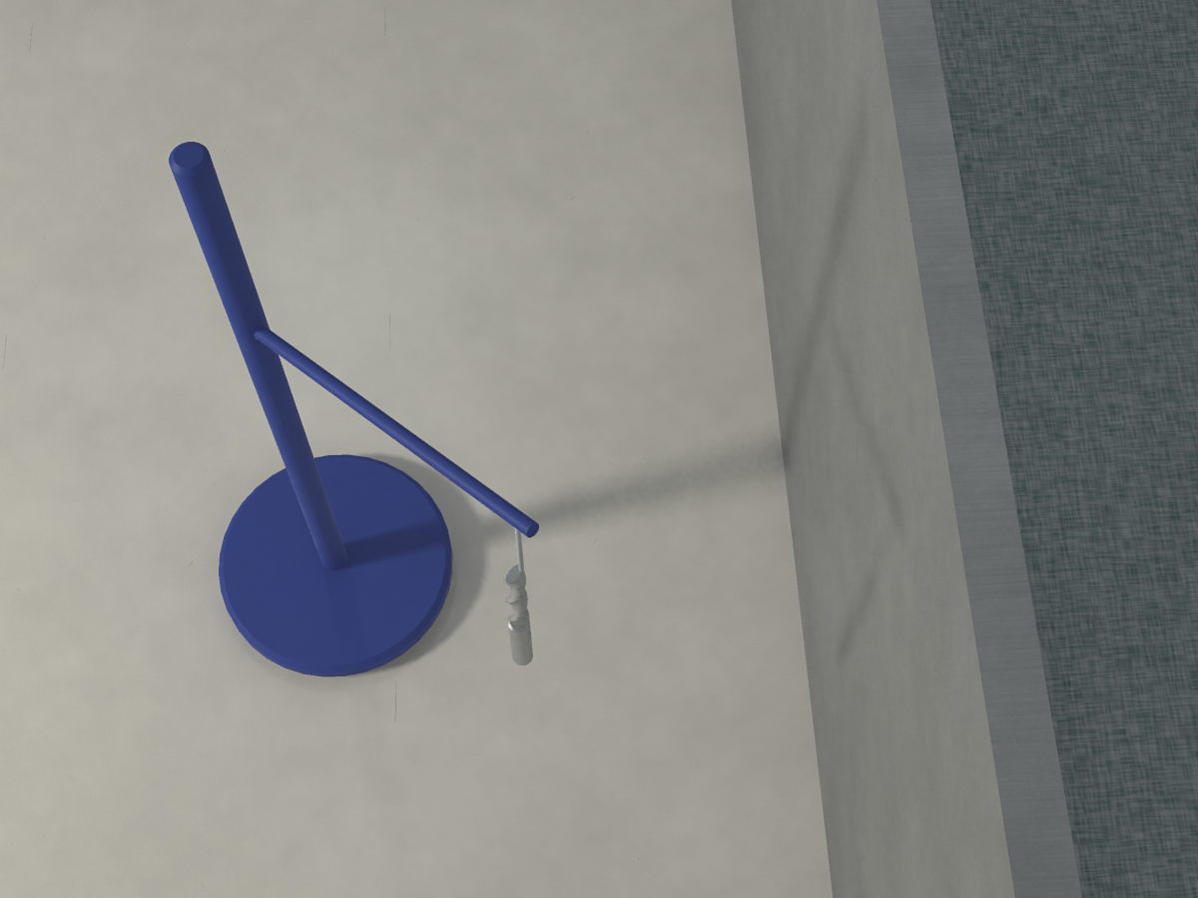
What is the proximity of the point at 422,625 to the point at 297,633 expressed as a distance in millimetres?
66

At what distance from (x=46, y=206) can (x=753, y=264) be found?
420 millimetres

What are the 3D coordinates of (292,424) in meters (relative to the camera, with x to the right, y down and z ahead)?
(-0.135, -0.011, 0.791)

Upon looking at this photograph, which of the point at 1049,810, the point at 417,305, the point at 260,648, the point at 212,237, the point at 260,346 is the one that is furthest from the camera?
the point at 417,305

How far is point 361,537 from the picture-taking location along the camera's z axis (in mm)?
963

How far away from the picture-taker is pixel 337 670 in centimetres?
93.5

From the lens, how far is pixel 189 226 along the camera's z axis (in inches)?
41.64

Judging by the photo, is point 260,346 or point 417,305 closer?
point 260,346

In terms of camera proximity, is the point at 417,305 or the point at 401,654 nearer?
the point at 401,654

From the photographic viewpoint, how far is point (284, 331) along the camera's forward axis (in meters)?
1.029

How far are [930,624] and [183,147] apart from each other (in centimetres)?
30.7

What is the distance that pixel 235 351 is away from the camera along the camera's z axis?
3.359 ft

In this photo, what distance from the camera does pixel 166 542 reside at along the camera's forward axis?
97.6 centimetres

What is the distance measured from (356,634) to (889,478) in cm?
35.4

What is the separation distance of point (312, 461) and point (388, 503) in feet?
0.451

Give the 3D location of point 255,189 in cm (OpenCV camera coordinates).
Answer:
(-20.5, -15.5, 106.9)

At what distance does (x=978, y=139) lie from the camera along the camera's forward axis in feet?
6.164

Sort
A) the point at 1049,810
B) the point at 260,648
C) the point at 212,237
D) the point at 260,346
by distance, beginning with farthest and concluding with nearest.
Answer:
the point at 260,648, the point at 260,346, the point at 212,237, the point at 1049,810

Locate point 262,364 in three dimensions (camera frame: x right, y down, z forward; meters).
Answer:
(-0.138, -0.035, 0.734)

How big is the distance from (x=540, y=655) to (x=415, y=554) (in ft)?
0.282

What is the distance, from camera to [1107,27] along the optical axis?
6.360 feet

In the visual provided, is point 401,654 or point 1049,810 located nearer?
point 1049,810

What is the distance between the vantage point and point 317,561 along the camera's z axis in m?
0.957
